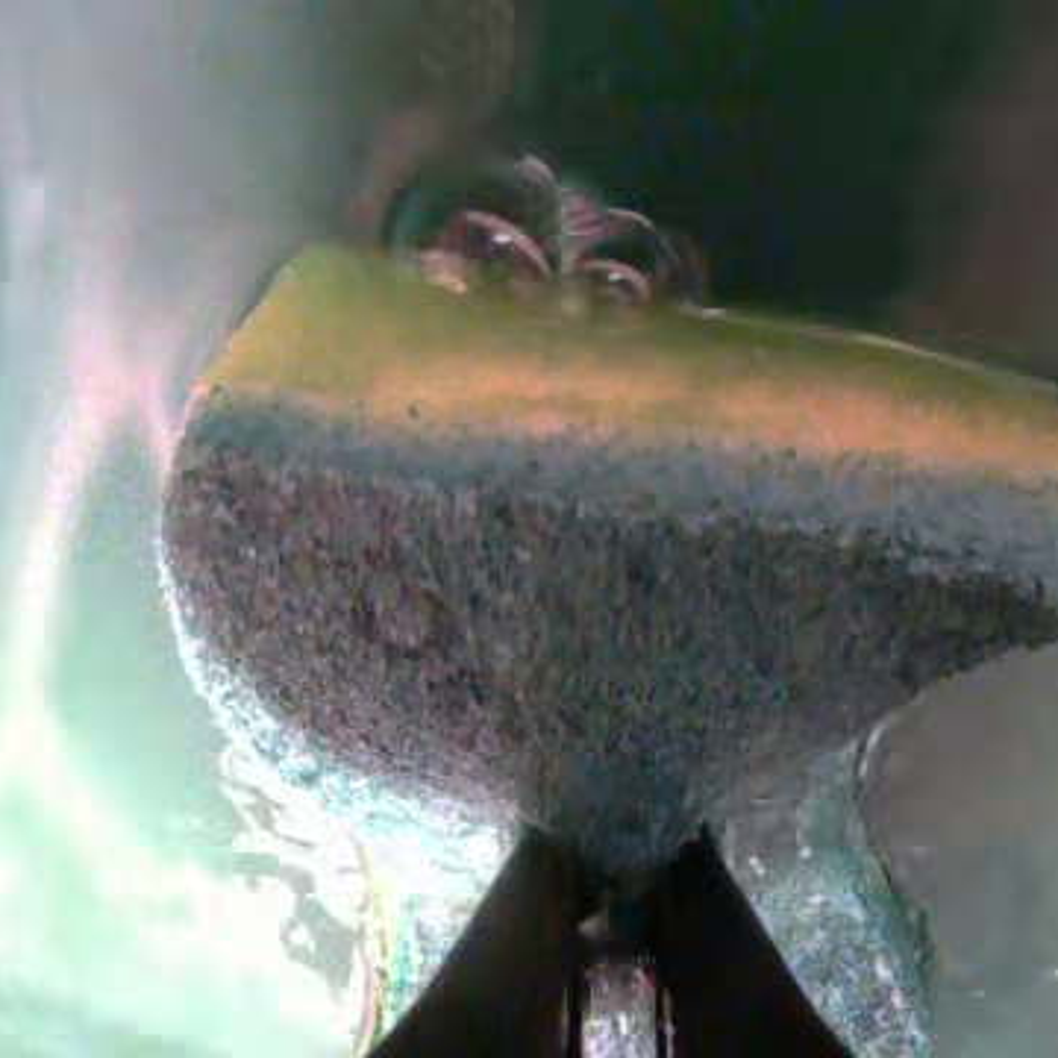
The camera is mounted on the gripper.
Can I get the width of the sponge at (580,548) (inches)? 2.0 inches
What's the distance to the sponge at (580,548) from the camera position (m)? 0.073 meters
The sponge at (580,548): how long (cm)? 7.1 centimeters
